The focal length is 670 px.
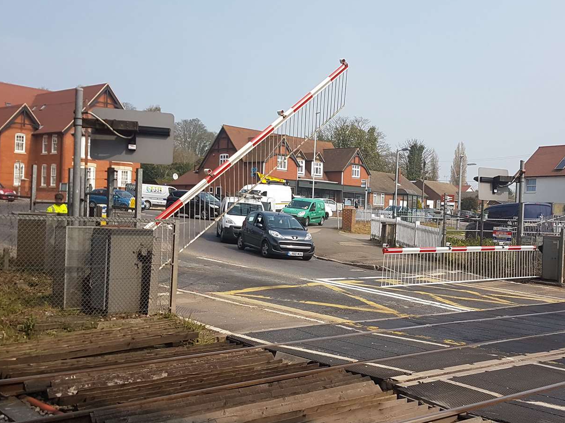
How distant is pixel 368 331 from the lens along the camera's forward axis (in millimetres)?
10739

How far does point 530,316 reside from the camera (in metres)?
12.9

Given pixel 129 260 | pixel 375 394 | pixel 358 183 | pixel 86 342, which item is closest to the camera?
pixel 375 394

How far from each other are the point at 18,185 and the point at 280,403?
60.5 metres

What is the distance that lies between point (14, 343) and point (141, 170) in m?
3.32

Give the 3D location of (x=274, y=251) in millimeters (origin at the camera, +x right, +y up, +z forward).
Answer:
(-242, -1362, 22832)

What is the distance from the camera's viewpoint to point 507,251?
19.3 meters

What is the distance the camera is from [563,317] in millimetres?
13019

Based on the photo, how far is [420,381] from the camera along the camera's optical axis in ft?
24.4

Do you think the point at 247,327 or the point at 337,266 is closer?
the point at 247,327

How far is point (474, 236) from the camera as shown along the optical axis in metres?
28.8

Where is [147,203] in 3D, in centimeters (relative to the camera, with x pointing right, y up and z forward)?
(-763, 47, 3885)

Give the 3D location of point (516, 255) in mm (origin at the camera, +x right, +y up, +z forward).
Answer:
(7071, -1329, 19780)

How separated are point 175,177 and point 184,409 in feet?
43.4

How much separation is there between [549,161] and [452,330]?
60.7 m

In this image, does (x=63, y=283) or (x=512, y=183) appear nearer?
(x=63, y=283)

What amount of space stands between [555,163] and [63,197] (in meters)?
57.0

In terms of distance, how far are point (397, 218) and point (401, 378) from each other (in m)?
20.4

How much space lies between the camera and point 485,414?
20.8 feet

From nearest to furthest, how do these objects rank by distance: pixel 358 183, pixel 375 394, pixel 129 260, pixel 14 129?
1. pixel 375 394
2. pixel 129 260
3. pixel 14 129
4. pixel 358 183

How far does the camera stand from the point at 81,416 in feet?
19.2

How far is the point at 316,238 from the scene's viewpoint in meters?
31.6

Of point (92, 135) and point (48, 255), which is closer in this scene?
point (92, 135)
